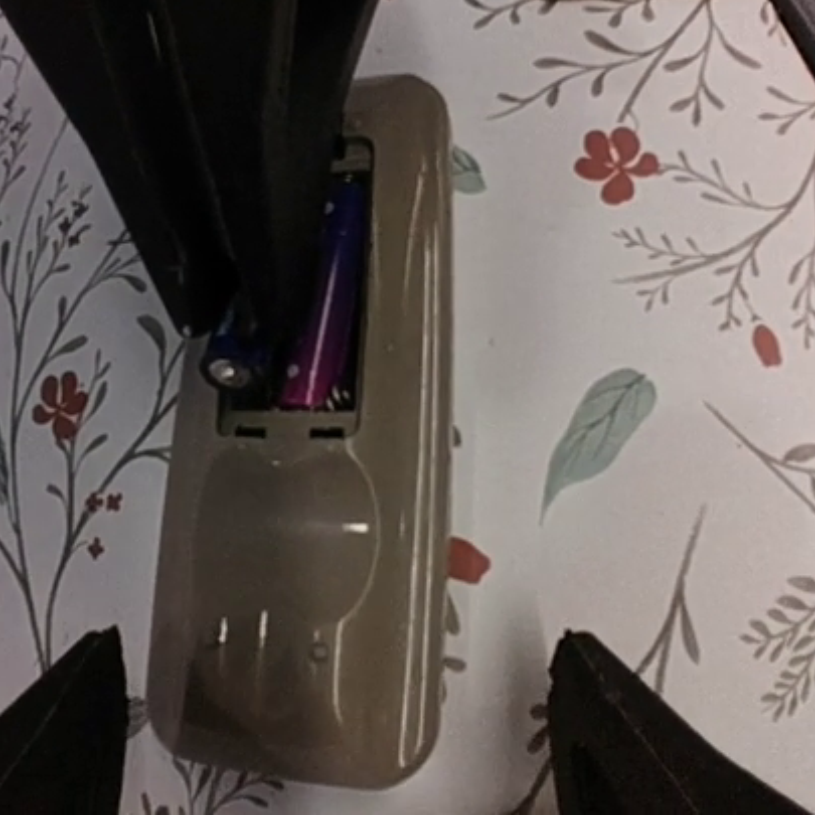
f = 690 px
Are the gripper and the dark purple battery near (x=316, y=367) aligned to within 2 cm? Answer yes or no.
No
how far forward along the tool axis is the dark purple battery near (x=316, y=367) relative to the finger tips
Approx. 3.2 cm
